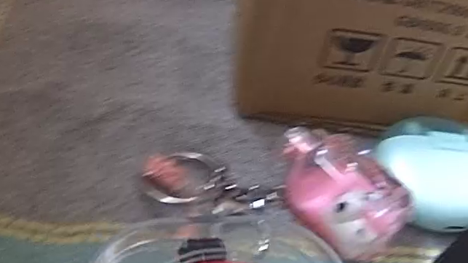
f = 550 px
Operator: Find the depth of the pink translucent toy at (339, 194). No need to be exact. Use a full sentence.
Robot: The pink translucent toy at (339, 194) appears at a camera distance of 18 cm.
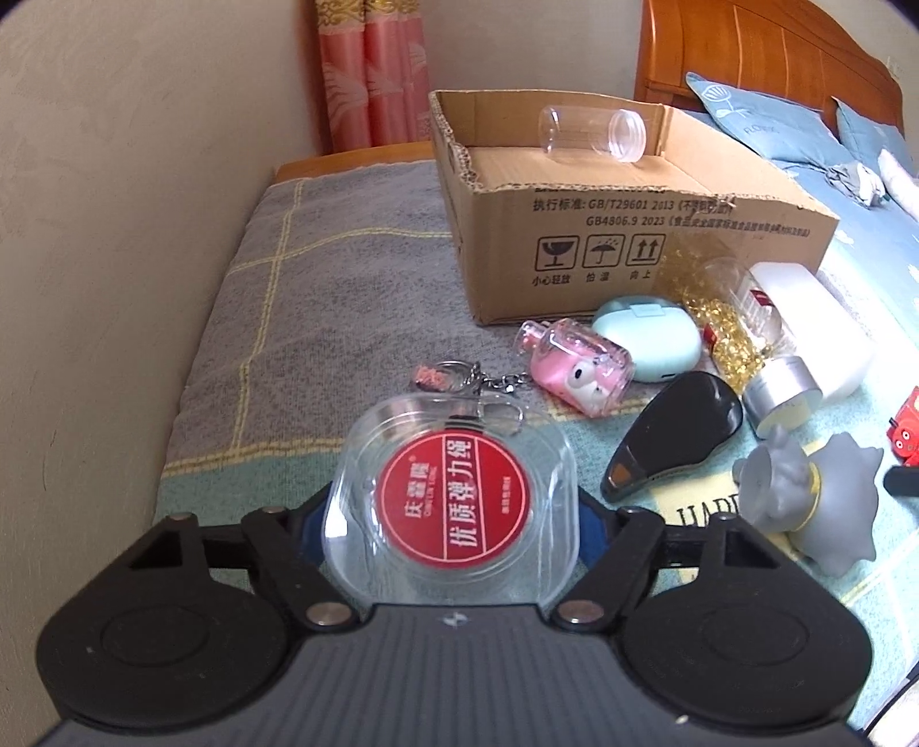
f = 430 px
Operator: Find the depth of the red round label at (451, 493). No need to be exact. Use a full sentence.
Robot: The red round label at (451, 493) appears at a camera distance of 12 cm.
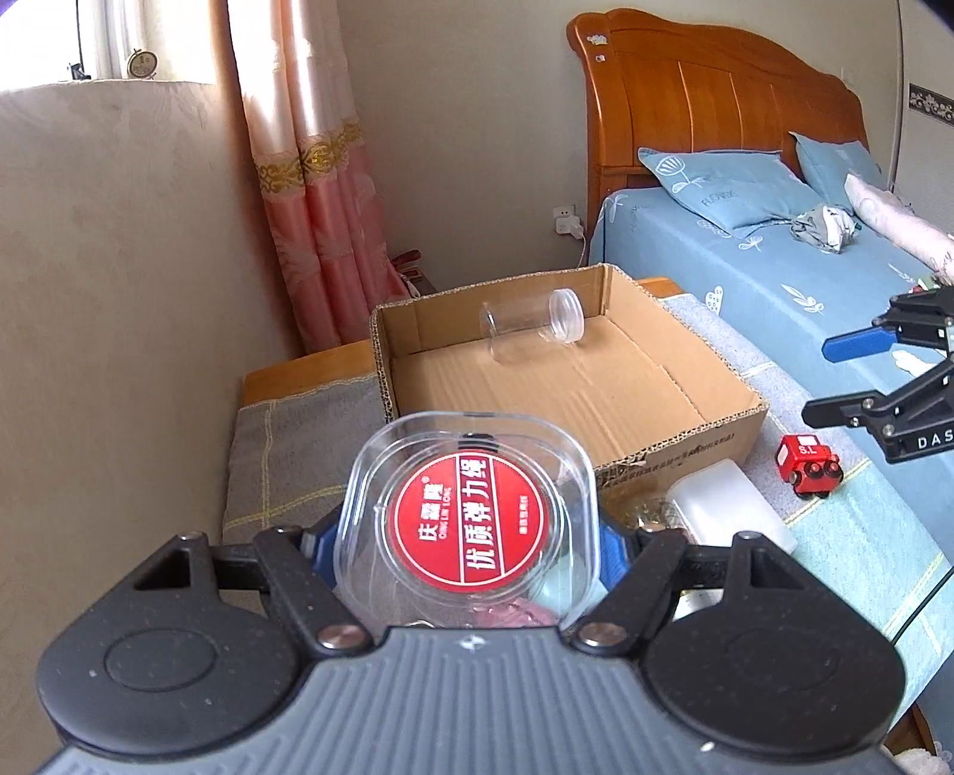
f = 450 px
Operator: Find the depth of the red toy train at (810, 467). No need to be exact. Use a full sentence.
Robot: The red toy train at (810, 467) appears at a camera distance of 27 cm.
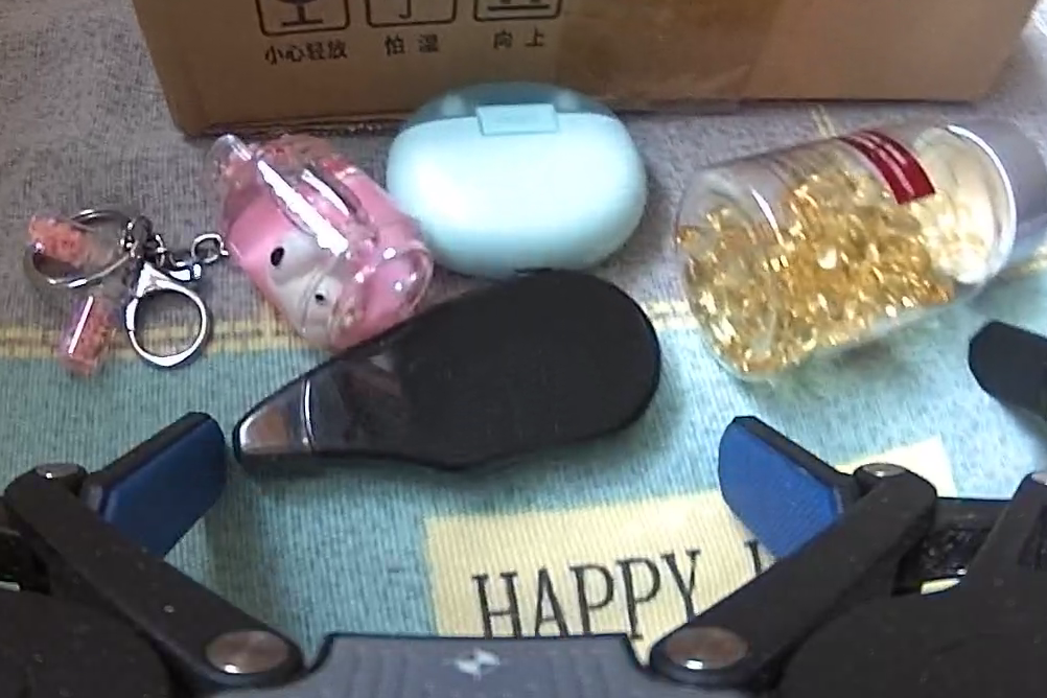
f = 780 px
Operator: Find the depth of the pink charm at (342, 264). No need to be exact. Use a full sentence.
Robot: The pink charm at (342, 264) appears at a camera distance of 15 cm.
